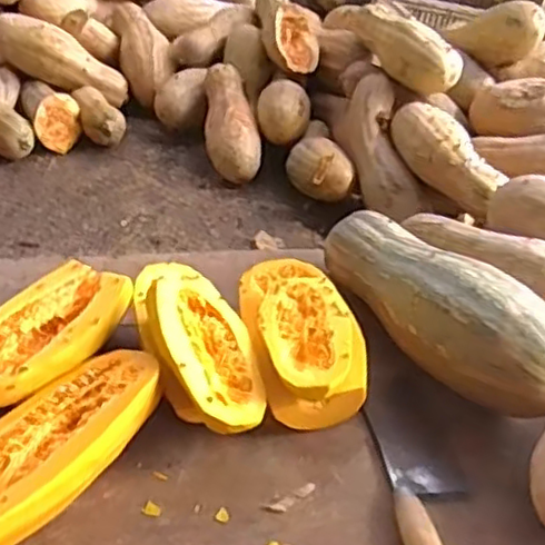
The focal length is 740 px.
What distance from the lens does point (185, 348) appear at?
2.415ft

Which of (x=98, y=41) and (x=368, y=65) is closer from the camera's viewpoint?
(x=368, y=65)

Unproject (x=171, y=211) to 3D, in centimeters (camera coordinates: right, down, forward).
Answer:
(-22.0, -13.1, 164.0)

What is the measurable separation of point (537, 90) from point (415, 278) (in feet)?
3.240

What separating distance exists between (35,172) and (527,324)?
1.301 m

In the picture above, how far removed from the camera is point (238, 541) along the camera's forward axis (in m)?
0.663

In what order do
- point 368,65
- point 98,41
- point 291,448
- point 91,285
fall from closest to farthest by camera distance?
1. point 291,448
2. point 91,285
3. point 368,65
4. point 98,41

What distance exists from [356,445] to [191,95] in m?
1.340

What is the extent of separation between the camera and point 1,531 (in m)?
0.574

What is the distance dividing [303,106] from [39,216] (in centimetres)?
65.7

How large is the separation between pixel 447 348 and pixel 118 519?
1.217 feet

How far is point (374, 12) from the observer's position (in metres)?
1.800

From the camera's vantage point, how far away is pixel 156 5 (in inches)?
86.26

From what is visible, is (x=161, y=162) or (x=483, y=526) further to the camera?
(x=161, y=162)

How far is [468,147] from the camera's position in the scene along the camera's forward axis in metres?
1.484

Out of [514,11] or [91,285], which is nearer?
[91,285]

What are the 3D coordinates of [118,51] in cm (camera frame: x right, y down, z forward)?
(-40.9, -58.4, 202.6)

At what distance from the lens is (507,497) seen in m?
0.718

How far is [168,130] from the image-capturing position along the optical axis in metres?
1.907

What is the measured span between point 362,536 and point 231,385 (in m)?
0.190

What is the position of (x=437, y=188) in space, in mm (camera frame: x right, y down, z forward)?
(329, -165, 1489)

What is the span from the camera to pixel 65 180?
1.713m

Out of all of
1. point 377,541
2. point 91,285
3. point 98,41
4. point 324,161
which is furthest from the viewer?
point 98,41
